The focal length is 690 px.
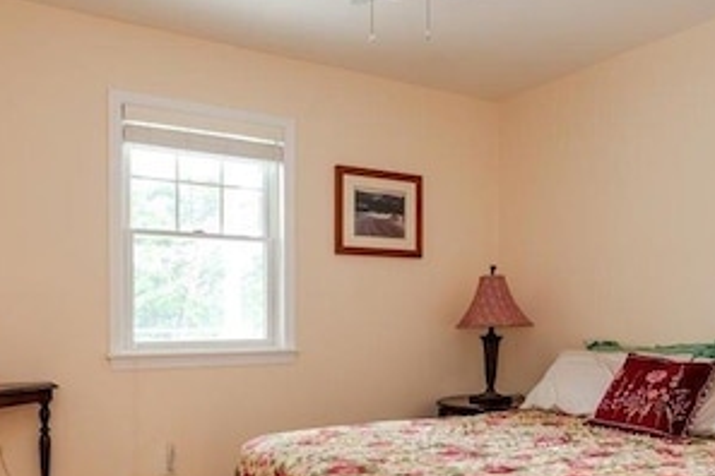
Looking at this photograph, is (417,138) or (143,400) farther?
(417,138)

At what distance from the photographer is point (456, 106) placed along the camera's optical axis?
14.8 ft

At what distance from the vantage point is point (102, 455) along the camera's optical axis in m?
3.13

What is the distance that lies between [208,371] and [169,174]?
1.02m

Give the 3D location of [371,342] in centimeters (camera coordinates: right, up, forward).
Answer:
(8, -63, 402)

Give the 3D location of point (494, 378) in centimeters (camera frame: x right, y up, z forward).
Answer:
(82, -86, 413)

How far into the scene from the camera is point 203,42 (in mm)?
3643

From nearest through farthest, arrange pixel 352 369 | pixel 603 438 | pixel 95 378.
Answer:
pixel 603 438 < pixel 95 378 < pixel 352 369

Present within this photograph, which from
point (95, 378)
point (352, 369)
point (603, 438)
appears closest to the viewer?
point (603, 438)

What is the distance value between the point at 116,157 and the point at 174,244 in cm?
50

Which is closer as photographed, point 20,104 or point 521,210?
point 20,104

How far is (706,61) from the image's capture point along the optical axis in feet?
11.5

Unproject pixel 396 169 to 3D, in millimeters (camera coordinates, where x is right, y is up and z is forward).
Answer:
(220, 386, 4217)

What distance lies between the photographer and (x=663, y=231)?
11.8 feet

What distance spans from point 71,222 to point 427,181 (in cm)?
211

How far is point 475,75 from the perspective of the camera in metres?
4.20

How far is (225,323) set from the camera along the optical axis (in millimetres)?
3620

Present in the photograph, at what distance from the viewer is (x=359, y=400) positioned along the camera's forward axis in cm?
393

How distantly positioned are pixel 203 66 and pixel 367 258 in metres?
1.37

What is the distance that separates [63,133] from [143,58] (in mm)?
553

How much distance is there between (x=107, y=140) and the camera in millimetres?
3320

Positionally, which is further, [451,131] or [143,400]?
[451,131]

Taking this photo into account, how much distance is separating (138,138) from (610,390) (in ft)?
8.14
